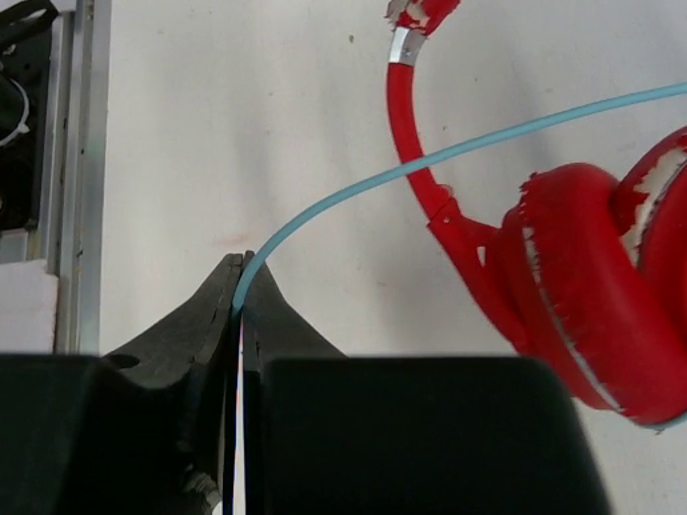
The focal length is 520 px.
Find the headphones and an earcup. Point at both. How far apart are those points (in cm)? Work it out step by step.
Headphones: pixel (580, 278), depth ≈ 15.7 cm
Earcup: pixel (592, 315), depth ≈ 15.4 cm
Gap in the image plane ≈ 1.1 cm
Depth gap = 15.7 − 15.4 = 0.3 cm
Straight-line distance = √(gap in the image plane² + depth gap²) = √(1.1² + 0.3²) = 1.1 cm
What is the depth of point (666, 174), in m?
0.162
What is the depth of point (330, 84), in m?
0.412
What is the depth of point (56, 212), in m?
0.421
